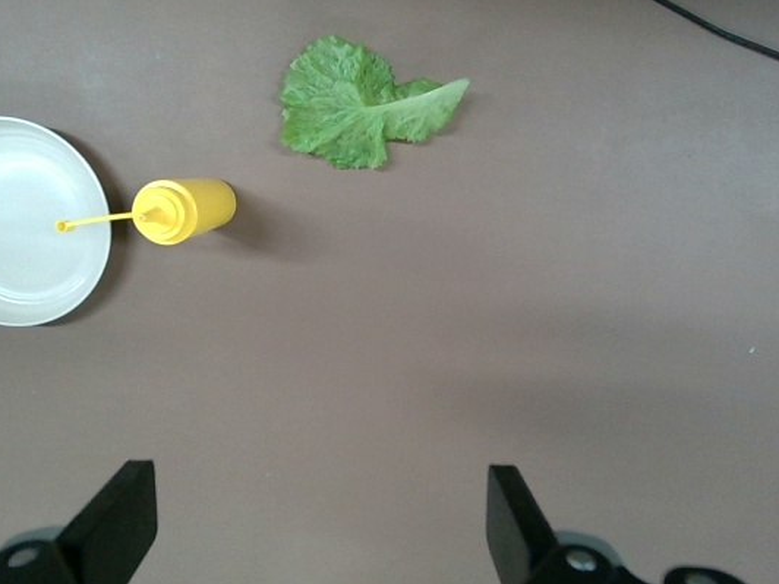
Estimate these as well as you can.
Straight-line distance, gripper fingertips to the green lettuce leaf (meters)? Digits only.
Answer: 0.408
